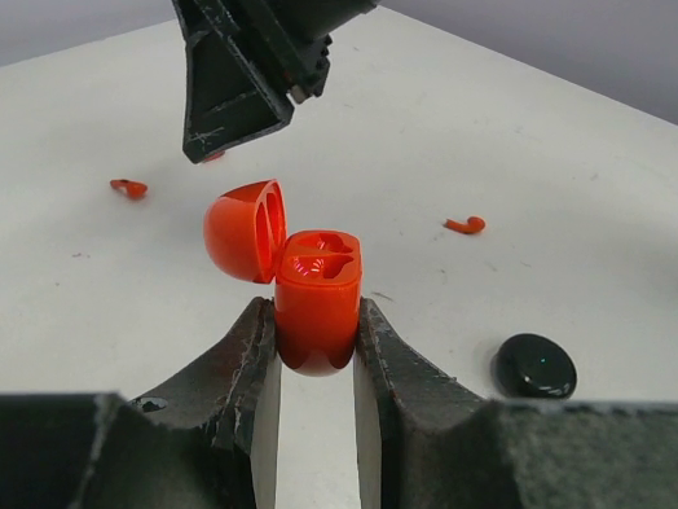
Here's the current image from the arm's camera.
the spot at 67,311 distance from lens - 32cm
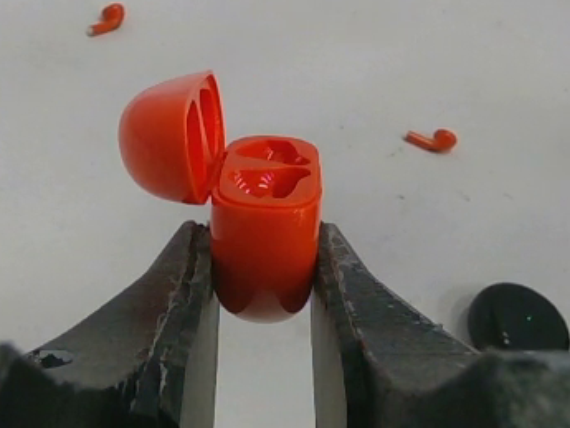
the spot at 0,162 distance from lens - 33cm
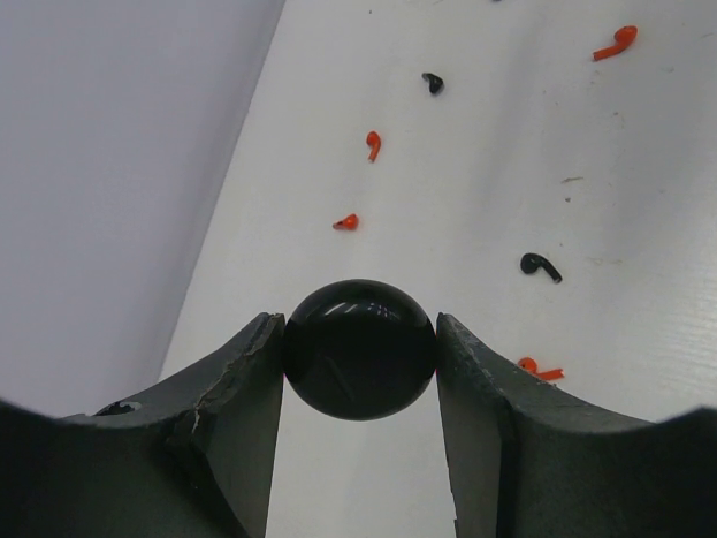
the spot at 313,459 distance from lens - 42cm
